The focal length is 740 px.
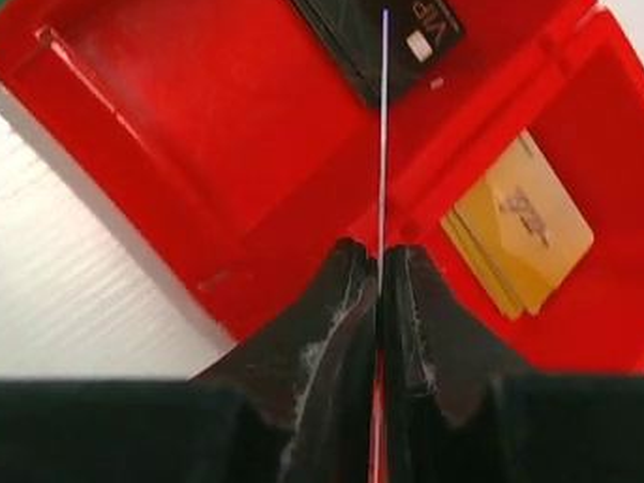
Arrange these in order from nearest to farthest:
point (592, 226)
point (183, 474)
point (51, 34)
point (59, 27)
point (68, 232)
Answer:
1. point (183, 474)
2. point (51, 34)
3. point (59, 27)
4. point (68, 232)
5. point (592, 226)

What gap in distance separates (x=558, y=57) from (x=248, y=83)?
119mm

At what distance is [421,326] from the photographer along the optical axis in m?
0.095

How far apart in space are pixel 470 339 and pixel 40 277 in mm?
211

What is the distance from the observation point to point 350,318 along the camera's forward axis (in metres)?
0.100

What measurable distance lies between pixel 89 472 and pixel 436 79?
11.17 inches

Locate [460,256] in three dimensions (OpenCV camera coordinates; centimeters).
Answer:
(6.2, 0.6, 32.4)

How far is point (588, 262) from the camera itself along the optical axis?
343 mm

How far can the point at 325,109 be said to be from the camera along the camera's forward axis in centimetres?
30.4

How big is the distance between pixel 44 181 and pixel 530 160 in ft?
0.675

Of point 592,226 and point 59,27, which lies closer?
point 59,27

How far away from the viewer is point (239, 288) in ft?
0.822

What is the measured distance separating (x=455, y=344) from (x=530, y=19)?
222 mm

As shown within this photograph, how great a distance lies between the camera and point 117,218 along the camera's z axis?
10.91 inches

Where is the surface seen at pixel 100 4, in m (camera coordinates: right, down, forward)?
(-0.078, -0.084, 0.261)

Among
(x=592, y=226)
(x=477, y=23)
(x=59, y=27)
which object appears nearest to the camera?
(x=59, y=27)

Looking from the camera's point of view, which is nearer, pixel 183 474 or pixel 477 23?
pixel 183 474

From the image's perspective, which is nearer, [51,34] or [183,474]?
[183,474]

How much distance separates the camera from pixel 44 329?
268mm

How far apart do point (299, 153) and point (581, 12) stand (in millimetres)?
123

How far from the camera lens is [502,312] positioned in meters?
0.331

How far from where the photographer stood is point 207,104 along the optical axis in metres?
0.284

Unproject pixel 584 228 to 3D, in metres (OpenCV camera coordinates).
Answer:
(0.127, -0.006, 0.348)
